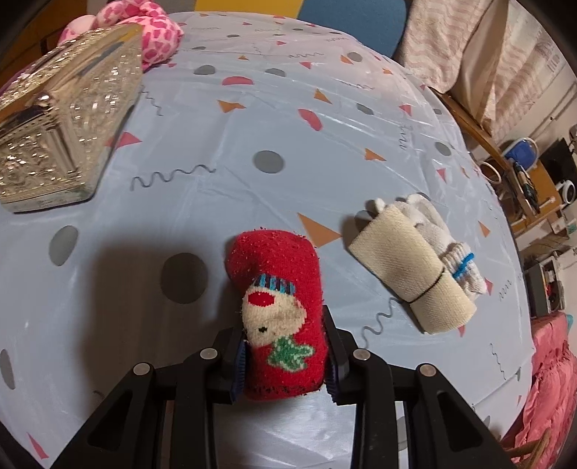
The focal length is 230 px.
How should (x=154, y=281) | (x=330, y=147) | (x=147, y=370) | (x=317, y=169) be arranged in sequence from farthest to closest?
1. (x=330, y=147)
2. (x=317, y=169)
3. (x=154, y=281)
4. (x=147, y=370)

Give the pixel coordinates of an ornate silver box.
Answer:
(57, 130)

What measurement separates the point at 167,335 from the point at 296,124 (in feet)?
0.729

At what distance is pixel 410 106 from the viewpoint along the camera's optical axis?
1.004ft

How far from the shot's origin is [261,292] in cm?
9.4

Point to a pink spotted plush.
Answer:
(149, 34)

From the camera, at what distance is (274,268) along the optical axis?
10.2 cm

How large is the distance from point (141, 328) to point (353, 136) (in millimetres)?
274

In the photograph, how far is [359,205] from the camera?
19.2 cm

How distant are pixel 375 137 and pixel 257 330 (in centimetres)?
27.0

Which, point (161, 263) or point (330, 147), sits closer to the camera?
point (161, 263)

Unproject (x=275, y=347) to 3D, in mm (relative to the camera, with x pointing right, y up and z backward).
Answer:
(-5, -43, -78)

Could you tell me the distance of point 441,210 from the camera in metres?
0.232

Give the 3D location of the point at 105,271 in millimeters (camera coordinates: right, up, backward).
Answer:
(-115, -21, -106)

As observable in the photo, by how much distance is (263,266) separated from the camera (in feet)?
0.340

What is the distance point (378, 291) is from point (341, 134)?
17.7 centimetres

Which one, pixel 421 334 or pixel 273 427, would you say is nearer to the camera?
pixel 273 427

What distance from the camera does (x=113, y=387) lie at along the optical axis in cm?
7.5

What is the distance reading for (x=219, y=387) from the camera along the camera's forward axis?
0.060 meters
